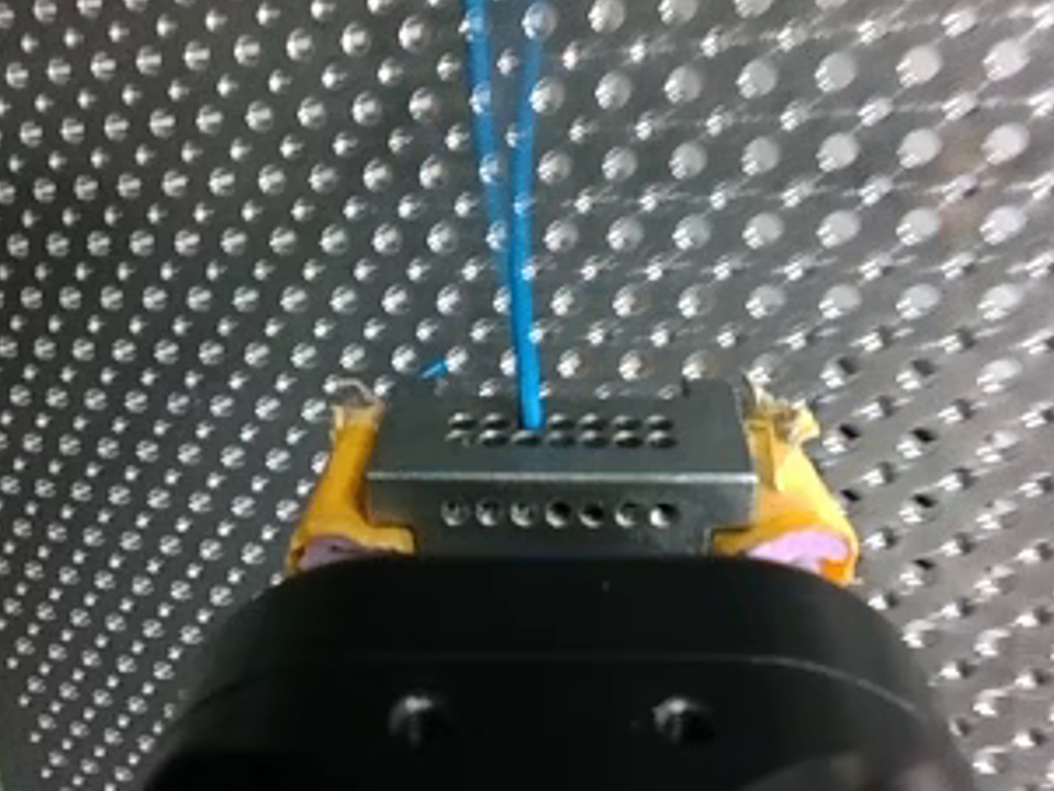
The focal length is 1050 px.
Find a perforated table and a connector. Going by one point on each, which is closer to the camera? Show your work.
Perforated table: pixel (1006, 215), depth ≈ 26.5 cm
Connector: pixel (555, 439), depth ≈ 12.0 cm
Depths: 12.0 < 26.5
Closer to the camera: connector
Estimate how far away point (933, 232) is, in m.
0.273
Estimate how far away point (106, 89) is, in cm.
35.8
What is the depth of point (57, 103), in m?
0.368
